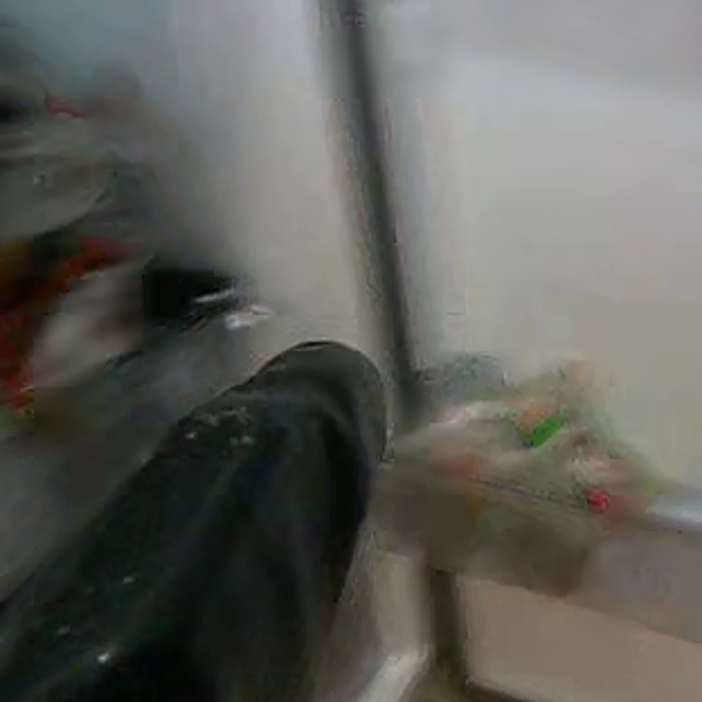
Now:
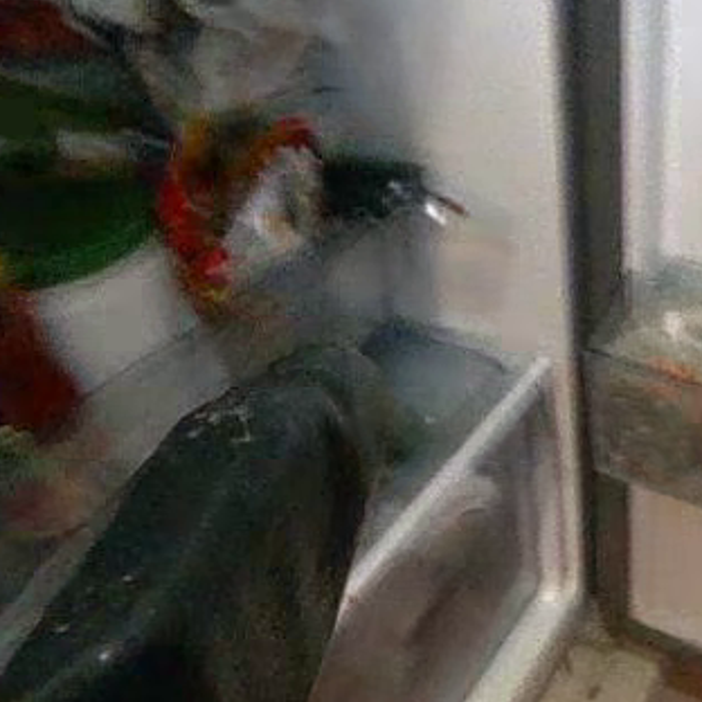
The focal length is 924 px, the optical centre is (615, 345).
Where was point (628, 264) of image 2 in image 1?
[417, 365]
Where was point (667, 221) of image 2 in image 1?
[457, 324]
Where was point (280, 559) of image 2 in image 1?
on the gripper
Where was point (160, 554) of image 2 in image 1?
on the gripper
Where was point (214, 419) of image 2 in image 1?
on the gripper
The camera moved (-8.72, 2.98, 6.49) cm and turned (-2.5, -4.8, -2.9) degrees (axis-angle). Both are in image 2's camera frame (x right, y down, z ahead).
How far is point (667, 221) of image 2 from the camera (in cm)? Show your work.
In image 1: (457, 324)
Lens distortion: small
Without the rotation = (457, 324) rotated by (2.5, 4.8, 2.9) degrees = (538, 278)
Shift in x = 538 - 667 = -129 px
Pixels from centre = 538 - 615 = -77 px
Depth = (focal length * move right - pixels from centre * move ahead) / shift = (924 * (-8.72) - (-77) * 6.49) / (-129) = (-8057.28 - (-499.73)) / (-129) = -7557.55 / (-129) = 58.6 cm
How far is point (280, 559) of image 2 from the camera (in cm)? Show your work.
In image 1: it moves with the camera, so can't triangulate
Depth ≈ 7.3 cm
